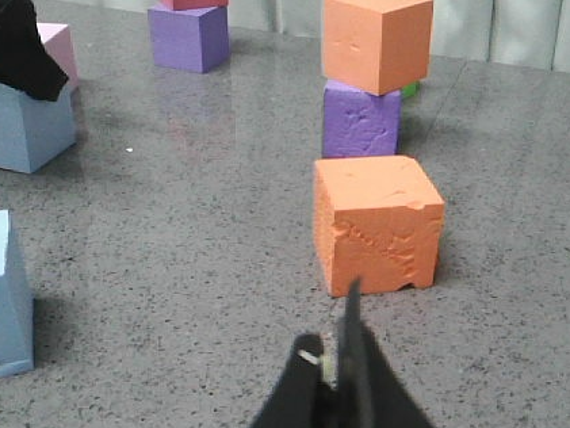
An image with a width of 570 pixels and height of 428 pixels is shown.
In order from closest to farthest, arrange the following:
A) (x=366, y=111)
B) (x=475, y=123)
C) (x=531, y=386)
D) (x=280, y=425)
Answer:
(x=280, y=425)
(x=531, y=386)
(x=366, y=111)
(x=475, y=123)

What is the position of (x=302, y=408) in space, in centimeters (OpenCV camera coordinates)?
(0.2, 2.5, 8.7)

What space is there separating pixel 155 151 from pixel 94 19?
0.385 meters

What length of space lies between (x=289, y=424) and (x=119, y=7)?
0.896 metres

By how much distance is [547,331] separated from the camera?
1.183 feet

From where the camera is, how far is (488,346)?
35.1cm

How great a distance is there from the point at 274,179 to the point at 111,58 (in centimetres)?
31.9

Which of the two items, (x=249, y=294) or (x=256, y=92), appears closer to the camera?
(x=249, y=294)

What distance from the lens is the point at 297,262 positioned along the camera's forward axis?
41.6 cm

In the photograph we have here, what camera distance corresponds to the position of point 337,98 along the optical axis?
50.5cm

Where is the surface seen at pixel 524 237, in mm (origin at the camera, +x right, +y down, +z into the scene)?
(160, 16, 438)

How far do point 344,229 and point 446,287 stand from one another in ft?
0.262

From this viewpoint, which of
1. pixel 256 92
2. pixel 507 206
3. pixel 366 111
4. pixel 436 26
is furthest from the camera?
pixel 436 26

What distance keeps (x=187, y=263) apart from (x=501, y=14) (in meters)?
0.492

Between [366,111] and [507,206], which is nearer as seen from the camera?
[507,206]

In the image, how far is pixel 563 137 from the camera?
22.56 inches

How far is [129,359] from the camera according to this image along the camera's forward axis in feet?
1.137

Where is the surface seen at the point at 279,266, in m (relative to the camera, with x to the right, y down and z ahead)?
(-0.003, 0.032, 0.413)

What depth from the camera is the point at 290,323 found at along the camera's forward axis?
1.207 ft

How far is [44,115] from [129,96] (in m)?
0.135

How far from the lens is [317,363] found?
9.9 cm

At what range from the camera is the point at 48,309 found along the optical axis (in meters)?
0.380

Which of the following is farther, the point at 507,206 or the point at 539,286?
the point at 507,206
